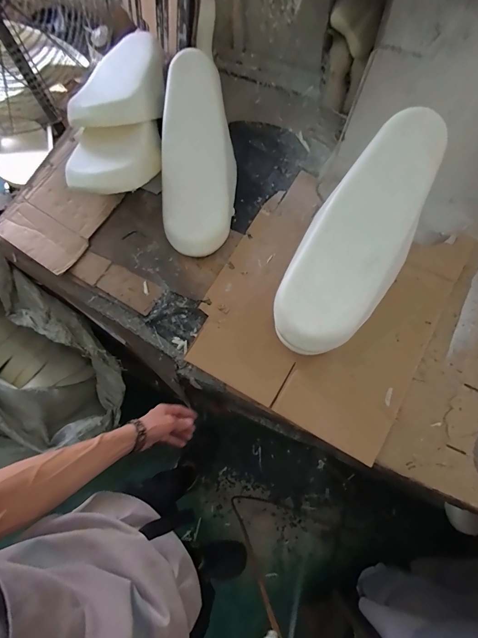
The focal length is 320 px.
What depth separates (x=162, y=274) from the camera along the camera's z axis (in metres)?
0.842

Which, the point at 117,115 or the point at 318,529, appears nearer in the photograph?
the point at 117,115

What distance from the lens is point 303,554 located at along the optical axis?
120.9 cm

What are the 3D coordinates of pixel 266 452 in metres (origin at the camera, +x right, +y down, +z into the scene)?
(0.120, 0.581, 1.368)

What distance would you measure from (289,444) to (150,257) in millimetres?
985

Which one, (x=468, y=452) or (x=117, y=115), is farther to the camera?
(x=117, y=115)

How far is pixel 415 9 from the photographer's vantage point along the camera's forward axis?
2.288ft

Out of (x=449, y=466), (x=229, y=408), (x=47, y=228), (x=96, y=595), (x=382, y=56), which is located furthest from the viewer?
(x=229, y=408)

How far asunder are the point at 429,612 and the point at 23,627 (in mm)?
1121

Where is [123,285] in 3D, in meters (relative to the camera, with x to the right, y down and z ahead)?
(-0.297, -0.084, 0.847)

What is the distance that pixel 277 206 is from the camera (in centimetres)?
89.1

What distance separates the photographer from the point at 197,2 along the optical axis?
83.3 cm

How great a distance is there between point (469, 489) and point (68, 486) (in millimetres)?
754

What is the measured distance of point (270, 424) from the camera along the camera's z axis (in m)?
1.252

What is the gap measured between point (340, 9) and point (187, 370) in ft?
3.155

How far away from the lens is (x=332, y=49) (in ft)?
2.976

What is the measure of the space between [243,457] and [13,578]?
119.0 centimetres

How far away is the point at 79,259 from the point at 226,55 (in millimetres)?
749

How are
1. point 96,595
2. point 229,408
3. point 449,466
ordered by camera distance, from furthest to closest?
point 229,408 > point 449,466 > point 96,595

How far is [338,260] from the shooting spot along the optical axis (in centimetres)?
61.9

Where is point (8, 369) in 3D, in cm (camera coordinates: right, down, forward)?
(-72.9, 16.3, 103.1)

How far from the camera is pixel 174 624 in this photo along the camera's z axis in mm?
364

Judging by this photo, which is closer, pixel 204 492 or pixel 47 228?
pixel 47 228
